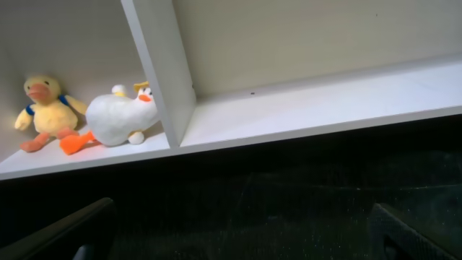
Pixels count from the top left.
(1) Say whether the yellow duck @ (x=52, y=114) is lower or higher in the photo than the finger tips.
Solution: Higher.
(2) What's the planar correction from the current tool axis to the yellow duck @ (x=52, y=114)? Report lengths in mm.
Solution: Left by 319 millimeters / down by 92 millimeters.
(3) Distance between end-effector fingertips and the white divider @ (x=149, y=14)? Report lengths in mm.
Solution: 272 millimeters.
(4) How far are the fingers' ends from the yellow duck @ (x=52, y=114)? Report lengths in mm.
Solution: 450 millimeters.
